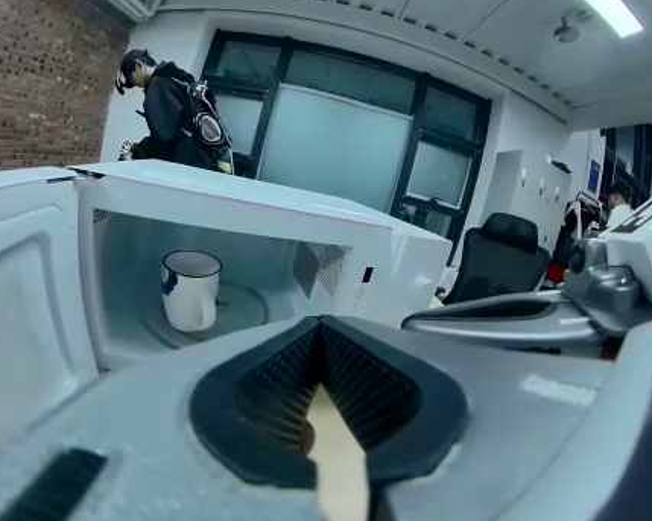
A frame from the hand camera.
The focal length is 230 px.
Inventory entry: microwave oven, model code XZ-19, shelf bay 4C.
How much distance separates the camera from the surface at (245, 284)? Roughly is fine.

About 0.5 meters.

Which sits further from the lens, the surface at (443, 255) or the cup at (190, 289)?

The surface at (443, 255).

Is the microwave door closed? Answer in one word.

No

The surface at (491, 161) — depth? Roughly is fine.

About 2.2 meters.

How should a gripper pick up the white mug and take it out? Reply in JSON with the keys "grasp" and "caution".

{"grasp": "Take hold of the handle or the sides and keep the mug upright", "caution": "Move slowly and avoid bumping the walls of the opening, in case there is liquid inside"}

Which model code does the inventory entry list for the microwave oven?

Model code XZ-19

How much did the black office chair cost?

I can't tell the chair's price from a photo.

I'd like the distance from the camera to the surface at (391, 175). Roughly is fine.

About 2.4 meters.

